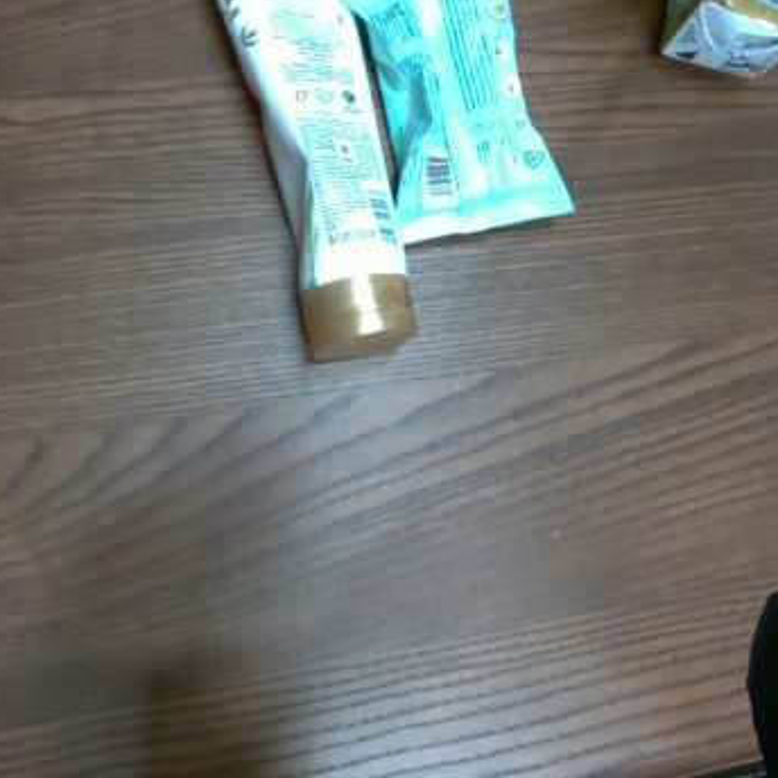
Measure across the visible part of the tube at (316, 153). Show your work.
Real span ≈ 4.8 cm
Edges: (275, 163), (378, 139)
Span in pixels = √((378 − 275)² + (163 − 139)²) = 106 px
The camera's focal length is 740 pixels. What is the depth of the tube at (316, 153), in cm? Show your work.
Depth = focal length × real span / span in pixels = 740 × 4.8 / 106 = 33.5 cm
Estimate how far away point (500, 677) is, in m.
0.342
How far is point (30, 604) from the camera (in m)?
0.323
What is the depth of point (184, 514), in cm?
33.4
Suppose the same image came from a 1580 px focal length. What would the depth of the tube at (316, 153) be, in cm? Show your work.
Depth = focal length × real span / span in pixels = 1580 × 4.8 / 106 = 71.5 cm
